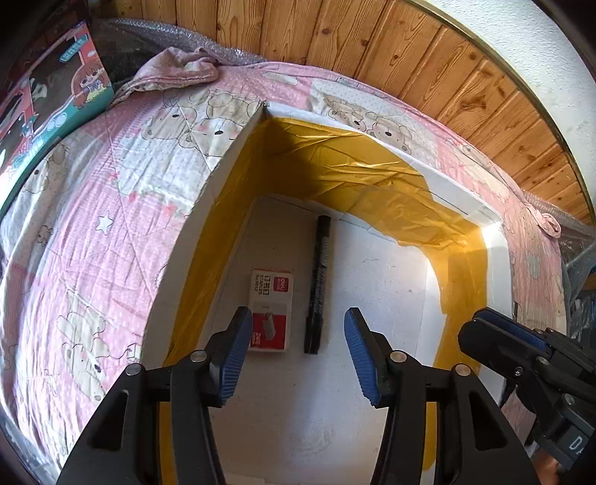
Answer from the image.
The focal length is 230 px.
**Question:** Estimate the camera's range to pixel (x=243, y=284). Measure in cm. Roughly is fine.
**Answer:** It's 20 cm away.

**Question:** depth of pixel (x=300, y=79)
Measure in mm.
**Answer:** About 316 mm from the camera.

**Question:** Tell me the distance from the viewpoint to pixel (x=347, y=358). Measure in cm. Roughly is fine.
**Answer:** Looks like 20 cm.

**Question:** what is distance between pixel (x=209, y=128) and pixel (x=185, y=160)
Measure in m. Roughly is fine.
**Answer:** Straight line: 0.06 m.

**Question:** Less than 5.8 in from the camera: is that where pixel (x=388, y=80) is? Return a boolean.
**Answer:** False

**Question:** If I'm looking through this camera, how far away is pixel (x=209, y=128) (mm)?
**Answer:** 254 mm or so.

